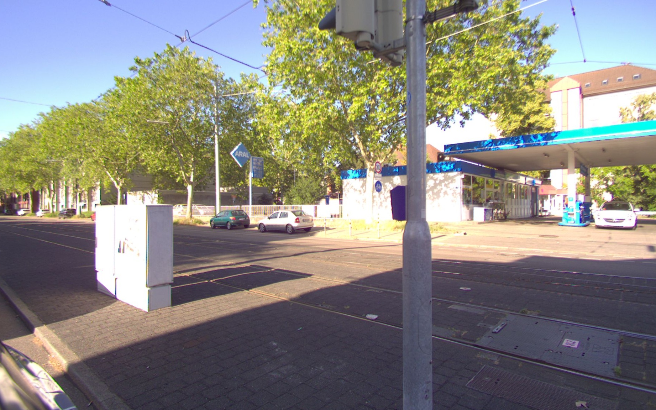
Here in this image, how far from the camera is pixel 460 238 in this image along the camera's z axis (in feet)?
54.2

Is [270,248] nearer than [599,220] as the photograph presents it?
Yes

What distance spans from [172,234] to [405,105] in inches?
158

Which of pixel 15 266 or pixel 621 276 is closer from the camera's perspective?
pixel 621 276

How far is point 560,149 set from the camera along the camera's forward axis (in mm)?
21707

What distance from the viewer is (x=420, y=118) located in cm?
186

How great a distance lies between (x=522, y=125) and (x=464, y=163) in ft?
110

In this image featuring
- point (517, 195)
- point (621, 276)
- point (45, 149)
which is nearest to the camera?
point (621, 276)

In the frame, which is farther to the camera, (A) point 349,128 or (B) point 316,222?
(B) point 316,222

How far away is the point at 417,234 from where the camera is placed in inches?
738

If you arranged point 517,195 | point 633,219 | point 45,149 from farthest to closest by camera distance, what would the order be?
point 45,149
point 517,195
point 633,219

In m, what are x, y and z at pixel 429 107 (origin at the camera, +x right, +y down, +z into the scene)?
(0.53, -0.50, 1.87)

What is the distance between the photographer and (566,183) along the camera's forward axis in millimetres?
49845

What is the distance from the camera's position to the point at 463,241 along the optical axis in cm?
1549

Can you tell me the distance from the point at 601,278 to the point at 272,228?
1780 centimetres

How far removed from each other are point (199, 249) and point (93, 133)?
35155mm

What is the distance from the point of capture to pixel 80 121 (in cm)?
3866

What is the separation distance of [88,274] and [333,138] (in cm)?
1912

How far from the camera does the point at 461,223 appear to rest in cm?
2210

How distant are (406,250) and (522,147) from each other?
13.1 meters

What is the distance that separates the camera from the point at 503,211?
88.4ft

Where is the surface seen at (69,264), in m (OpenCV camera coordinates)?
(-6.48, 1.45, 8.81)

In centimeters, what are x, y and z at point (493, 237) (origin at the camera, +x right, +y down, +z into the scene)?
(765, 145, 1654)
